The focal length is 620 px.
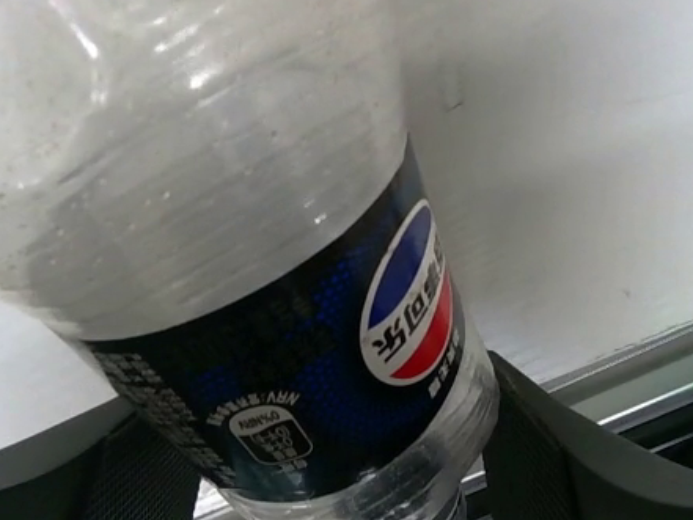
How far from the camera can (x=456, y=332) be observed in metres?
0.100

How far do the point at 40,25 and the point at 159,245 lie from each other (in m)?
0.043

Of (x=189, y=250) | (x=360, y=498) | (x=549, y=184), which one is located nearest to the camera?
(x=189, y=250)

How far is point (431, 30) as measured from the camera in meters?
0.109

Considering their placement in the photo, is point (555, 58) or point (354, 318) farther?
point (555, 58)

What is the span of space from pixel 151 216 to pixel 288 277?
0.056 feet

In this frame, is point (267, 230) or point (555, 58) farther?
point (555, 58)

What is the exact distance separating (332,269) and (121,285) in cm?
2.5

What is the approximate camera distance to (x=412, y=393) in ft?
0.300

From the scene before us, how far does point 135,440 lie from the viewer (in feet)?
0.311

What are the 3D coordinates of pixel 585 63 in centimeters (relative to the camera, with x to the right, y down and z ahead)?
(4.5, -3.7, 11.6)

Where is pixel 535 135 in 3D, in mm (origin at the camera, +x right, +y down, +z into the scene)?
(38, -25, 124)

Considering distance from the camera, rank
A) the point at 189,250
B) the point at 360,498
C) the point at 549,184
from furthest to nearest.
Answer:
the point at 549,184
the point at 360,498
the point at 189,250

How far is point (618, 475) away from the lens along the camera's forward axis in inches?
2.92

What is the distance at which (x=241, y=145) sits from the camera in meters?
0.073

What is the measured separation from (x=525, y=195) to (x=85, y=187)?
91mm

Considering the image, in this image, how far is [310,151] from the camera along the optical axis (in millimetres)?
76

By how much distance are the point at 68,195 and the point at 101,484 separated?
3.4 cm

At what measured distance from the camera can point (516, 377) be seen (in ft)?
0.394

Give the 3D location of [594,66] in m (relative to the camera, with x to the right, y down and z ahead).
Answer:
(0.047, -0.037, 0.116)

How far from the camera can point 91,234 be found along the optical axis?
7.3 centimetres

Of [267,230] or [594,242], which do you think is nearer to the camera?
[267,230]
